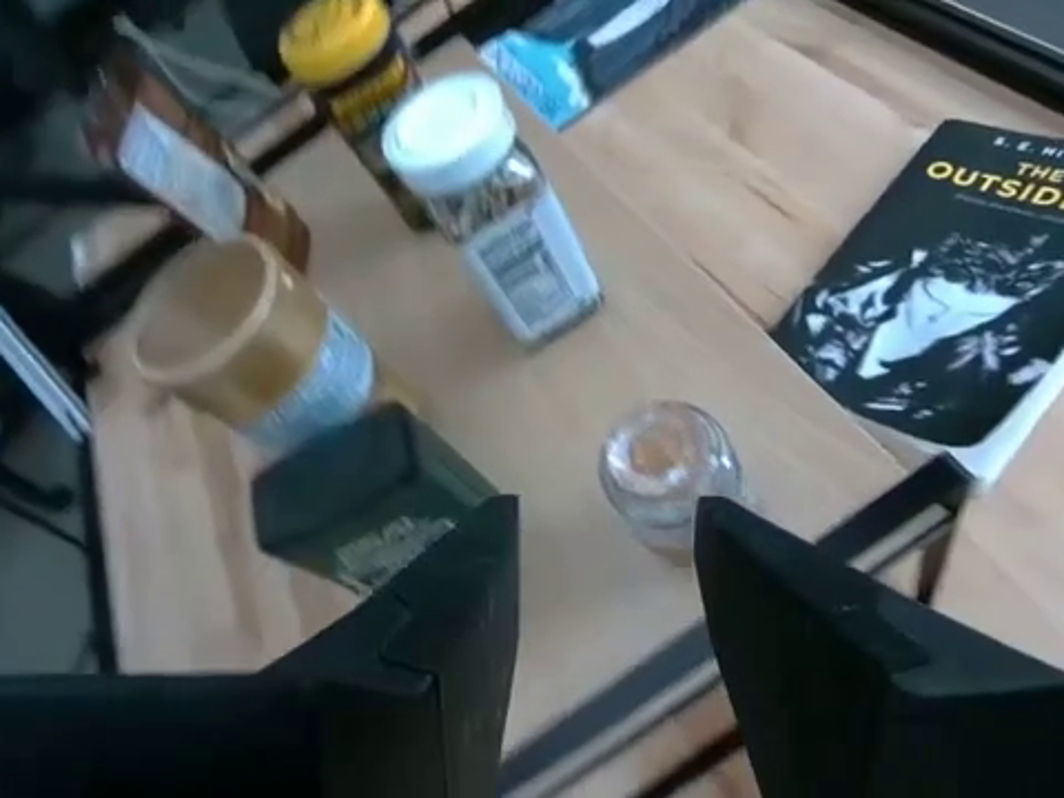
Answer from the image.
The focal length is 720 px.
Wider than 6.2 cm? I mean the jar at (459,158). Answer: no
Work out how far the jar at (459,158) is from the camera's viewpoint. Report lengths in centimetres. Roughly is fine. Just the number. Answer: 23
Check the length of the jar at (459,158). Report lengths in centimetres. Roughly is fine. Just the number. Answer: 11
